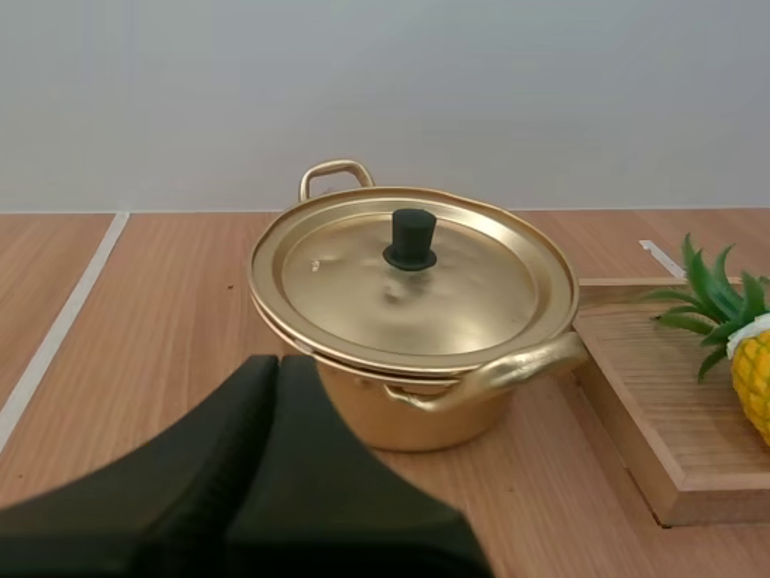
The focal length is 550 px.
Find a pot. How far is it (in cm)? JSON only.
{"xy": [430, 300], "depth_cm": 26.0}
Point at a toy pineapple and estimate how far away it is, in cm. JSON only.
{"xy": [736, 324], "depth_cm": 28.7}
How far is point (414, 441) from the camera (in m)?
0.26
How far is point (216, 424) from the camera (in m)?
0.08
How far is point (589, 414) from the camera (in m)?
0.30
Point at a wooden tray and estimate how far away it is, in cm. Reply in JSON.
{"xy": [702, 468], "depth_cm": 25.8}
